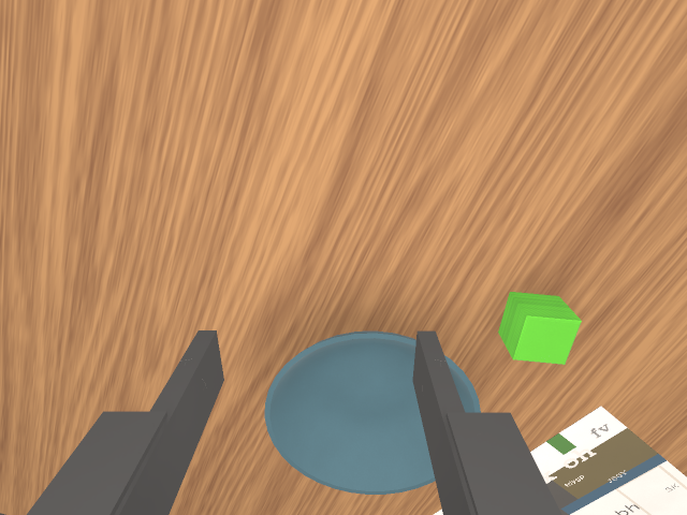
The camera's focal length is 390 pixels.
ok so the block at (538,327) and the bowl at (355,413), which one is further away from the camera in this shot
the bowl
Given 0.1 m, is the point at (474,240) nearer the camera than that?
nope
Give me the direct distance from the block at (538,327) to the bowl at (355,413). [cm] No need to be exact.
12 cm
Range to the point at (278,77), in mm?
176 mm
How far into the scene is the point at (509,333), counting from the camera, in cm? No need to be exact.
21 cm
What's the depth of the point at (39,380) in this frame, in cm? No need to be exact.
26 cm
